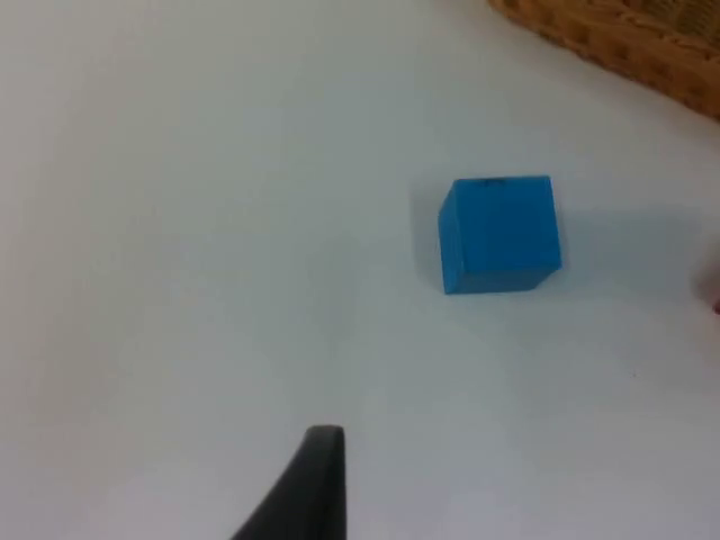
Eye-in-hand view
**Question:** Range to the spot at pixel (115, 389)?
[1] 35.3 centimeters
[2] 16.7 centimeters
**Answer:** [1]

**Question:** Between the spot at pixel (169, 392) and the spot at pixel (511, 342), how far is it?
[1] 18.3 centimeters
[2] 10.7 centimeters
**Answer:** [1]

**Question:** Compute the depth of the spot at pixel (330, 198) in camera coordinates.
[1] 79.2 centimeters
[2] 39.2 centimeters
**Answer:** [2]

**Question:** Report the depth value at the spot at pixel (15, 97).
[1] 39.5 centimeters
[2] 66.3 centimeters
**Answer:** [1]

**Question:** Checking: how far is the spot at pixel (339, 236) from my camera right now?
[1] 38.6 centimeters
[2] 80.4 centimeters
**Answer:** [1]

